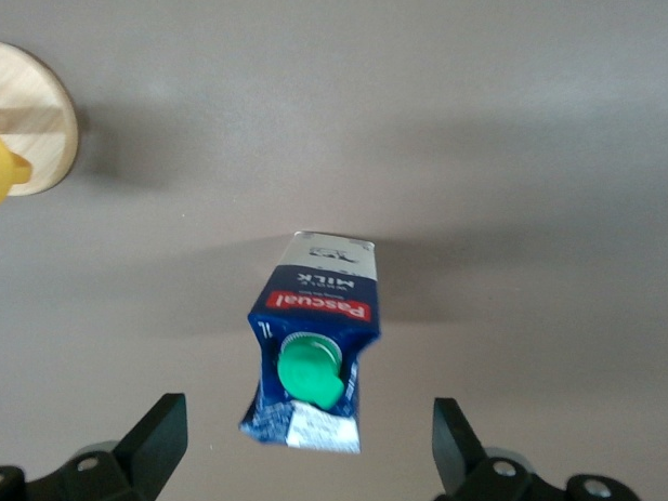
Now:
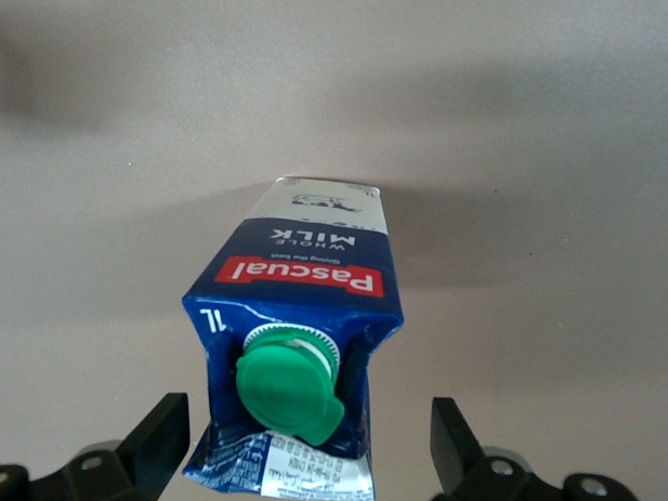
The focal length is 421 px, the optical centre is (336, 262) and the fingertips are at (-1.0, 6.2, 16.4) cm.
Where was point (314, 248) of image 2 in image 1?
[326, 288]
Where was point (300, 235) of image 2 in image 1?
[317, 278]
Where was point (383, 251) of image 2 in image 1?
[372, 292]
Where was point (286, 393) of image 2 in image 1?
[308, 375]
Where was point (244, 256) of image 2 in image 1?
[281, 291]
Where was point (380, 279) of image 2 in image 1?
[369, 310]
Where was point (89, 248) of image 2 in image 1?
[143, 278]
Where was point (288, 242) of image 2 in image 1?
[309, 283]
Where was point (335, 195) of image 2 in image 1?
[340, 248]
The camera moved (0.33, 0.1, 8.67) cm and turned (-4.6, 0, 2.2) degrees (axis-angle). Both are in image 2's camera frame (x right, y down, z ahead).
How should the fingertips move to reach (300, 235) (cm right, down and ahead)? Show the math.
Same point in image 1: (317, 278)
Lens distortion: small
With the camera's turn undone = (317, 278) rotated by (4.6, 0, -2.2) degrees = (317, 245)
Parallax in x = 317 − 300 = 17 px
Pixels from centre = 317 − 336 = -19 px
Depth = (focal length × move right − pixels from centre × move ahead) / parallax = (421 × 0.33 − (-19) × 8.67) / 17 = (138.93 − (-164.73)) / 17 = 303.66 / 17 = 17.9 cm
Right of the camera = (x − centre x) × depth / focal length = (300 − 336) × 17.9 / 421 = -1.5 cm
Down from the camera = (y − centre y) × depth / focal length = (235 − 262) × 17.9 / 421 = -1.1 cm
From the fingertips = (right, down, depth) − fingertips = (-1.5, -1.1, 17.9) − (-1.0, 6.2, 16.4) = (-0.5, -7.3, 1.5) cm
Between the fingers? no
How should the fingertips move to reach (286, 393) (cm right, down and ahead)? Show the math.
Same point in image 1: (308, 375)
Lens distortion: small
With the camera's turn undone = (308, 375) rotated by (4.6, 0, -2.2) degrees = (312, 340)
Parallax in y = 340 − 393 = -53 px
Pixels from centre = 340 − 262 = 78 px
Depth = (focal length × move down − pixels from centre × move ahead) / parallax = (421 × 0.1 − 78 × 8.67) / (-53) = (42.1 − 676.26) / (-53) = -634.16 / (-53) = 12.0 cm
Right of the camera = (x − centre x) × depth / focal length = (286 − 336) × 12.0 / 421 = -1.4 cm
Down from the camera = (y − centre y) × depth / focal length = (393 − 262) × 12.0 / 421 = 3.7 cm
From the fingertips = (right, down, depth) − fingertips = (-1.4, 3.7, 12.0) − (-1.0, 6.2, 16.4) = (-0.4, -2.5, -4.4) cm
Between the fingers? no
